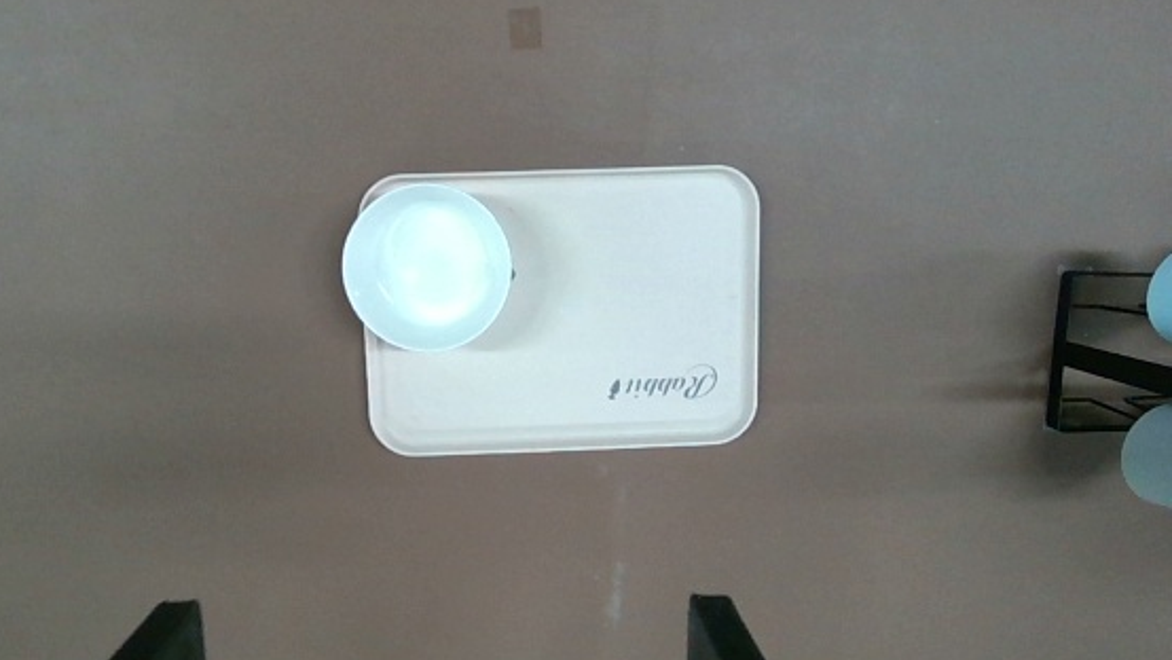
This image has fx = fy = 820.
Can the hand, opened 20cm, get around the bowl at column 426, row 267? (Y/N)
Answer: Y
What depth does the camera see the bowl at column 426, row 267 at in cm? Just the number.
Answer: 61.4
